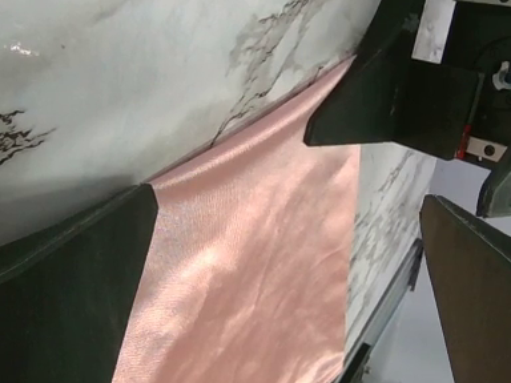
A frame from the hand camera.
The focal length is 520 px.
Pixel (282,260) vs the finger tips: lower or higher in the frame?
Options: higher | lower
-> lower
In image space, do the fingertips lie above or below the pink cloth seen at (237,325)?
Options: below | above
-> above
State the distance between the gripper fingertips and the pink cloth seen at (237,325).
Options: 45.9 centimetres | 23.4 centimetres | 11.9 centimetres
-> 11.9 centimetres
